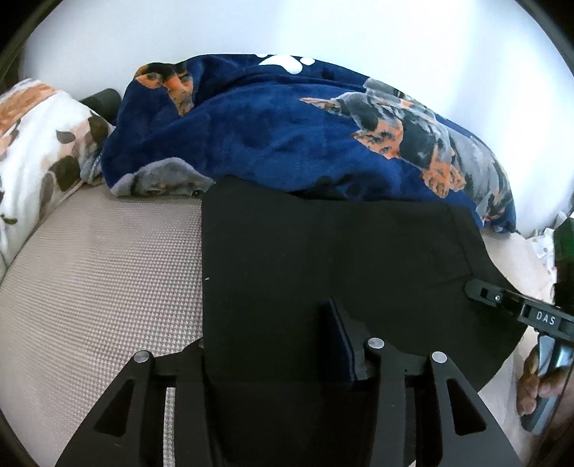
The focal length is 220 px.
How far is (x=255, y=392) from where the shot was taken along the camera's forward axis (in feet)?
0.266

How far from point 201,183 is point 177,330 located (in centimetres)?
13.7

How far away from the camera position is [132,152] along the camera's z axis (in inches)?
6.78

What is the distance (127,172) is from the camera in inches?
6.96

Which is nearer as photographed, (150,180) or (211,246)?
(211,246)

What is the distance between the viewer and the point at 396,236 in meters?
0.179

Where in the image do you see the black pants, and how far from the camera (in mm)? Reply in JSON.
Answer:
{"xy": [323, 252], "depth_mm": 151}

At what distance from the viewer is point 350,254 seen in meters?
0.158

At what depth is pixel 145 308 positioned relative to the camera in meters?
0.123

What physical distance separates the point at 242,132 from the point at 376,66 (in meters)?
0.285

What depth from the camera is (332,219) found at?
17.7cm

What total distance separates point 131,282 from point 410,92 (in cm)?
48.2

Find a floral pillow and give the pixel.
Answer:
(43, 144)

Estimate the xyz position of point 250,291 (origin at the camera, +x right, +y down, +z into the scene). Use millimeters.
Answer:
(-20, 26, 117)

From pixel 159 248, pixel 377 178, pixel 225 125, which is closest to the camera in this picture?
pixel 159 248

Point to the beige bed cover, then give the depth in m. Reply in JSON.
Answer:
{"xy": [100, 287], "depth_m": 0.120}

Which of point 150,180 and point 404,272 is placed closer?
point 404,272

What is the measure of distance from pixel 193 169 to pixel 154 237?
0.073 meters

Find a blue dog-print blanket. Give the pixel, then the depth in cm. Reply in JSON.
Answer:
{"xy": [287, 126], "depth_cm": 18.9}

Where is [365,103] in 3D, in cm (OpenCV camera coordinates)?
(9.4, -16.8, 21.4)

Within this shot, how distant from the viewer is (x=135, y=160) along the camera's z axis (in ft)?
0.573
